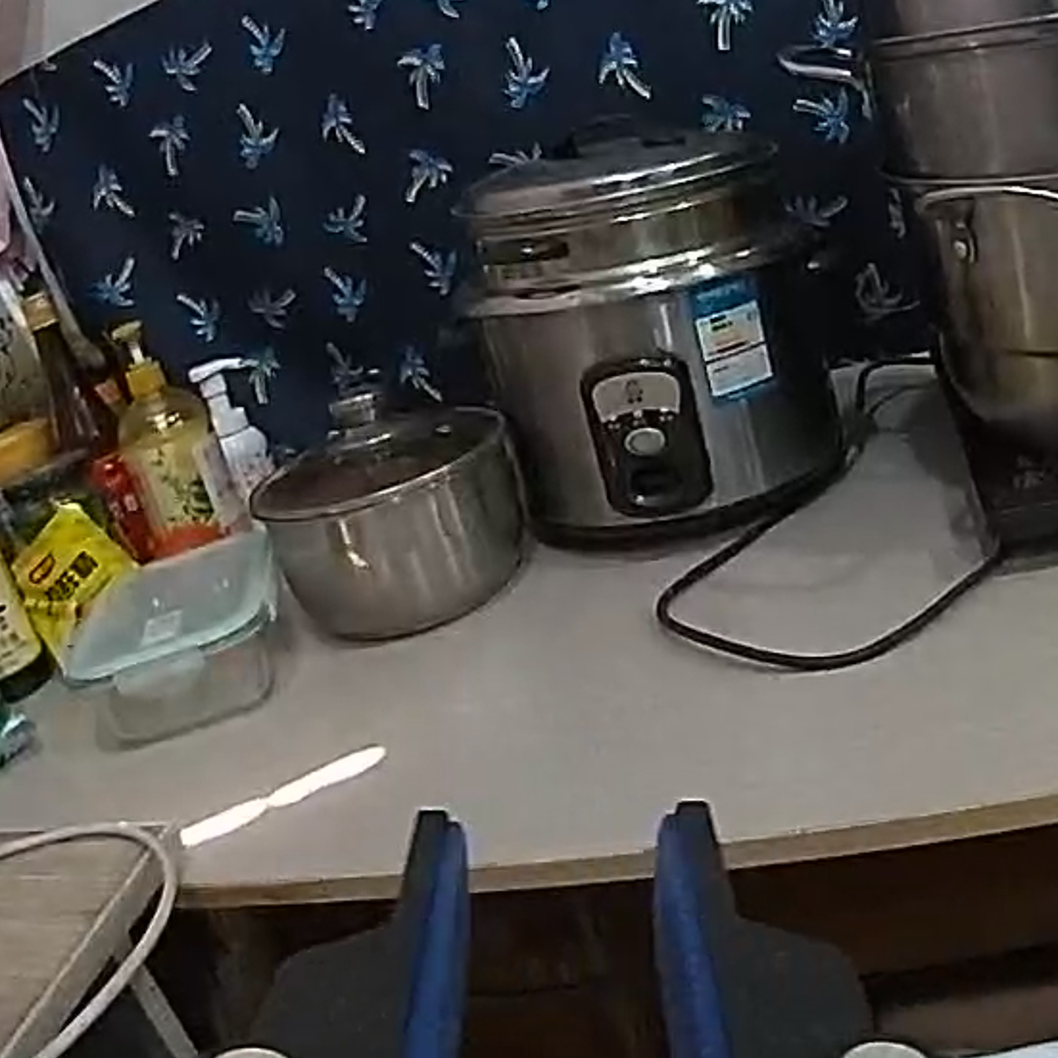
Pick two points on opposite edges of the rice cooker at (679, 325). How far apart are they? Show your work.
True span ≈ 22.7 cm
Endpoints: (483, 358), (812, 303)
Apparent span = √((812 - 483)² + (358 - 303)²) = 334 px
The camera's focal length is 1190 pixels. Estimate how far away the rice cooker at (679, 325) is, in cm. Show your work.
Depth = focal length · true span / apparent span = 1190 · 22.7 / 334 = 80.9 cm
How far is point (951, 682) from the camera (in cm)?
57.0
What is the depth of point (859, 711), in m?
0.570
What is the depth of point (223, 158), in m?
1.045
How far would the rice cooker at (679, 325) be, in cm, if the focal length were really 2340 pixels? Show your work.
Depth = focal length · true span / apparent span = 2340 · 22.7 / 334 = 159.0 cm
